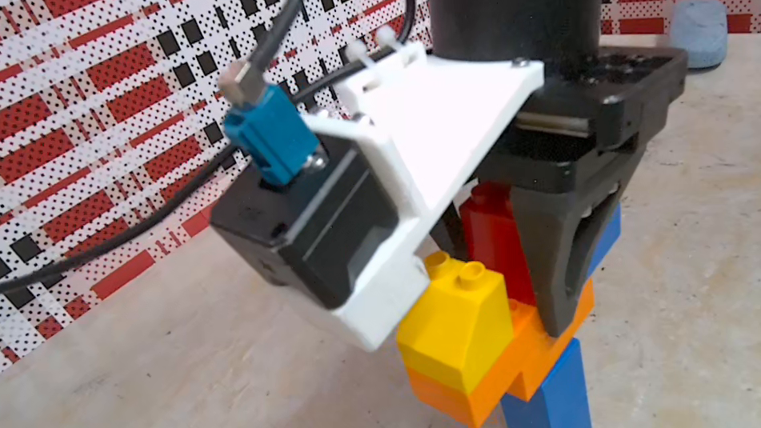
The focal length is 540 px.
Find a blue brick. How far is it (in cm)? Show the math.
Pixel: (546, 422)
Opposite edges: (506, 421), (589, 409)
Size in the image = √((589 - 506)² + (421 - 409)²) = 84 px
Physical size ≈ 4.3 cm
Depth = focal length · physical size / size in the image = 540 · 4.3 / 84 = 27.6 cm
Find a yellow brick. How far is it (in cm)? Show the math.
Pixel: (455, 329)
Opposite edges: (436, 380), (483, 264)
Size in the image = √((483 - 436)² + (380 - 264)²) = 125 px
Physical size ≈ 4.2 cm
Depth = focal length · physical size / size in the image = 540 · 4.2 / 125 = 18.1 cm
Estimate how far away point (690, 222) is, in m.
0.410
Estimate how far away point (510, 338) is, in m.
0.201
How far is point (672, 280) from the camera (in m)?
0.372
